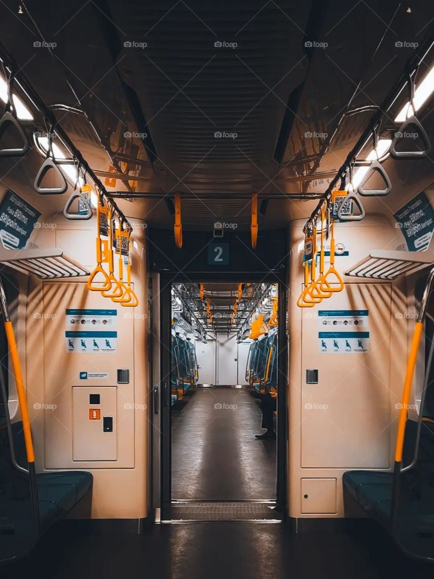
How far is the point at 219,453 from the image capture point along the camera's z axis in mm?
8148

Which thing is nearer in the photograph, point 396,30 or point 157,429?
point 396,30

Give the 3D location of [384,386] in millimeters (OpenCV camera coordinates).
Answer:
(1724, 994, 4867)

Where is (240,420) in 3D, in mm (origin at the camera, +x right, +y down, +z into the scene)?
(589, 3309, 11953)

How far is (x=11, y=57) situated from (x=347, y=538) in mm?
4691

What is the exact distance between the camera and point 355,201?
270 centimetres

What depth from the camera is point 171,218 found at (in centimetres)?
486

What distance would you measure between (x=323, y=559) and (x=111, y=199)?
3.48m

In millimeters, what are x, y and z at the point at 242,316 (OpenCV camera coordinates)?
(916, 982, 17266)

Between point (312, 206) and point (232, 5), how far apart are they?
2825 mm

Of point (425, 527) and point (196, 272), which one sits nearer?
point (425, 527)

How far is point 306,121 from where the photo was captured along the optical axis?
2658 mm

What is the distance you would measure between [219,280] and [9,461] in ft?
8.78

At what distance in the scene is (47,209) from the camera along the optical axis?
15.3 feet

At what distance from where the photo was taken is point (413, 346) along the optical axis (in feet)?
9.67

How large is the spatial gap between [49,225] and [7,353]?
1367 mm

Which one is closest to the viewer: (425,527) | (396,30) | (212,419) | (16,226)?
(396,30)

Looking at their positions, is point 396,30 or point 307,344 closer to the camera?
point 396,30

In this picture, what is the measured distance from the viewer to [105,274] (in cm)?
342

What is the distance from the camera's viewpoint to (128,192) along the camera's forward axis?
149 inches

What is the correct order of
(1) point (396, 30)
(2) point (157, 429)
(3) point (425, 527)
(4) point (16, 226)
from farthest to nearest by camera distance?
(2) point (157, 429), (4) point (16, 226), (3) point (425, 527), (1) point (396, 30)

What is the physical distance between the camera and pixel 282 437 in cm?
513

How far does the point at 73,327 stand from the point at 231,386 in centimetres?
1733
